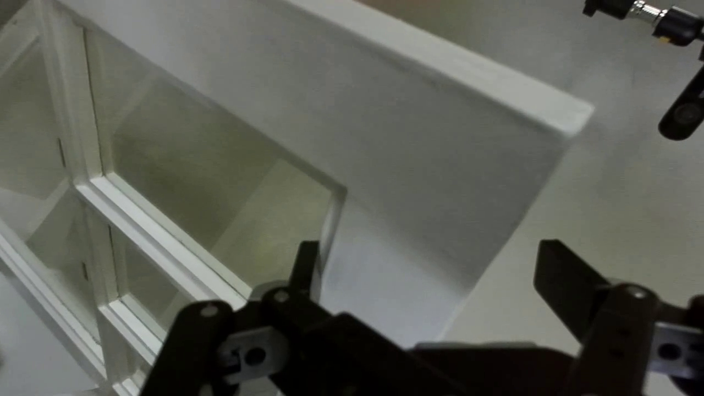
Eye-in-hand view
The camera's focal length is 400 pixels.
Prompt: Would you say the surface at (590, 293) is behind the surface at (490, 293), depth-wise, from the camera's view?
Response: nope

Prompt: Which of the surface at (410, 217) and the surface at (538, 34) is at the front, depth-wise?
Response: The surface at (410, 217).

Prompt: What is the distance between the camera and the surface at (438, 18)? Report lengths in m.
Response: 0.611 meters.

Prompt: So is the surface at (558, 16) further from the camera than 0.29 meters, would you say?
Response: yep

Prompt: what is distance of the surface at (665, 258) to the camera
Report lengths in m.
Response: That's 0.469 meters.

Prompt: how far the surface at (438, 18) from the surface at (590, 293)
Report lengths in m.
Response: approx 0.576 meters

